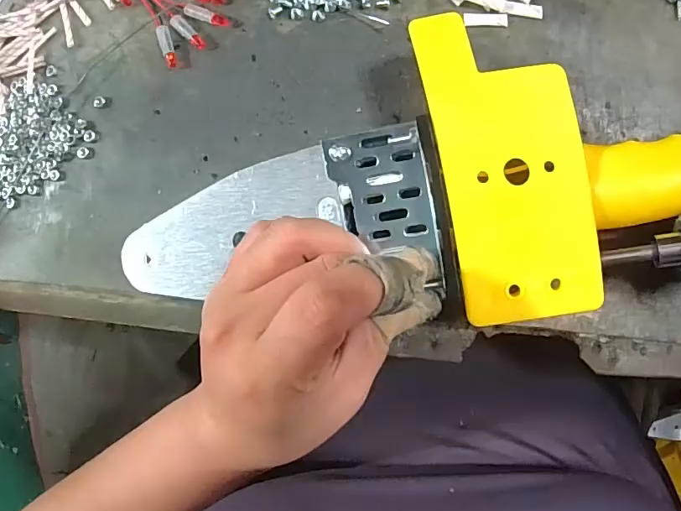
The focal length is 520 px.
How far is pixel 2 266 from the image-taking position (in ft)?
0.907

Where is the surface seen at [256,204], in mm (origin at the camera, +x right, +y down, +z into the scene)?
(-38, -23, 233)

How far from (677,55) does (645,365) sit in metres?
0.163

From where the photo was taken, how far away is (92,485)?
0.241 m

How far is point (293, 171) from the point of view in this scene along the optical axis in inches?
9.00

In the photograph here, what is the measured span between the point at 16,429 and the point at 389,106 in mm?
1499

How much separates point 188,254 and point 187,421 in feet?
0.263

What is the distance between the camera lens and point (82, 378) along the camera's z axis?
116.8 cm

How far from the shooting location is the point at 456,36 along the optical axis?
19.0 cm

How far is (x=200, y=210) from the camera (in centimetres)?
23.9

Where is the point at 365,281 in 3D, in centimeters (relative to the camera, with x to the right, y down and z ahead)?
(0.8, 0.8, 16.1)

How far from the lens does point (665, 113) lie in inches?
8.72

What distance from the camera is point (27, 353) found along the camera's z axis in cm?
116.8

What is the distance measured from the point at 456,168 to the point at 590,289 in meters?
0.072

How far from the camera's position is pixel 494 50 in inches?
9.27

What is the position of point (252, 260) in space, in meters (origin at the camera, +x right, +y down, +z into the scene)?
(-0.033, 0.002, 0.191)
